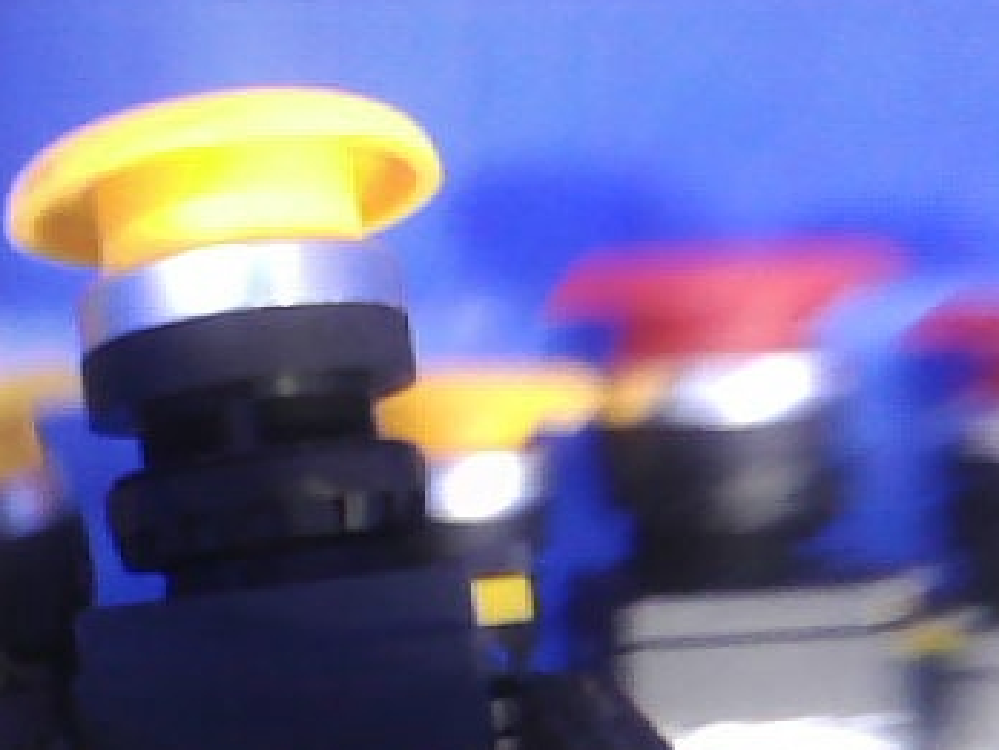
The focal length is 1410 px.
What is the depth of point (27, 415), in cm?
15.9
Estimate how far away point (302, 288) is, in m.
0.114
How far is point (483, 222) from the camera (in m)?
0.196
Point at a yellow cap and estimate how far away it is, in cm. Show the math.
Position in the image: (156, 182)
Edge pixels: (6, 205), (432, 144)
Span in the image = √((432 − 6)² + (205 − 144)²) = 430 px
True span ≈ 4.0 cm
Depth = focal length × true span / span in the image = 1410 × 4.0 / 430 = 13.1 cm
